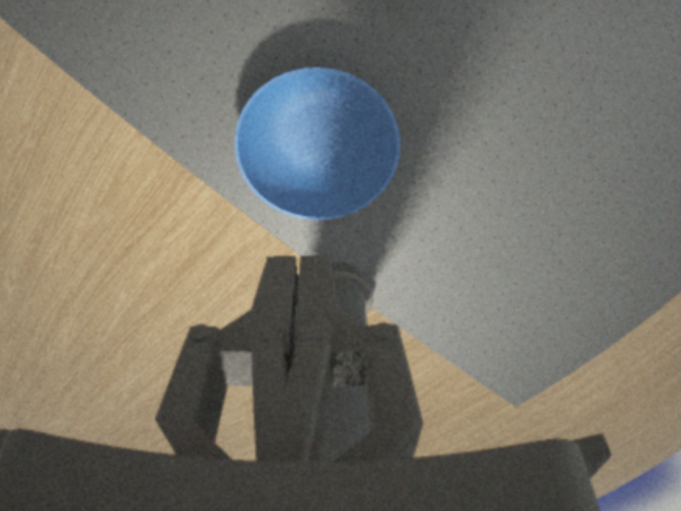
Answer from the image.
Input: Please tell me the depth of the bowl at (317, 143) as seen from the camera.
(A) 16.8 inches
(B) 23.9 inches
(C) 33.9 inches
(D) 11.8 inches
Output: (A)
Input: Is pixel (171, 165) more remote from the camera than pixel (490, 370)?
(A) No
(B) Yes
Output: (B)
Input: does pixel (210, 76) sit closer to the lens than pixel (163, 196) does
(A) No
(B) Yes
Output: (B)
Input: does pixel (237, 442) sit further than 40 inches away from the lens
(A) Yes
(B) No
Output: (A)
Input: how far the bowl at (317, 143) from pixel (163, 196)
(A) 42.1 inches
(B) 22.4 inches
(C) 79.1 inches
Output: (A)
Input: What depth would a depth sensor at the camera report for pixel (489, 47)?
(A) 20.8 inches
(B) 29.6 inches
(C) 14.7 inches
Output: (C)
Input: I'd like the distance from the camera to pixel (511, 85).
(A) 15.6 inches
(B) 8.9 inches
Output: (A)
